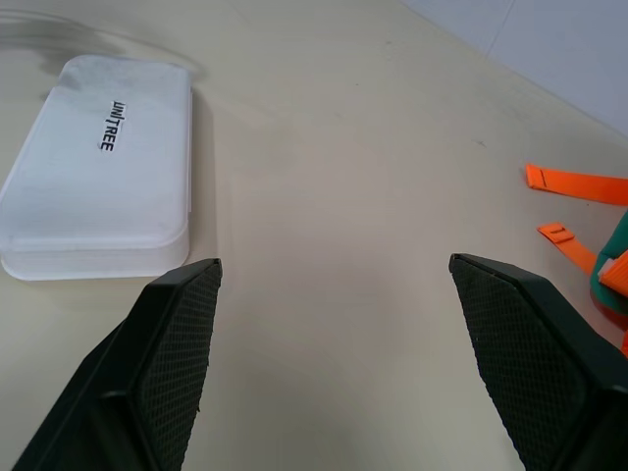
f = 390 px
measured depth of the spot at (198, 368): 82 millimetres
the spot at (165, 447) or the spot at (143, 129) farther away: The spot at (143, 129)
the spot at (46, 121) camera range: 212 millimetres
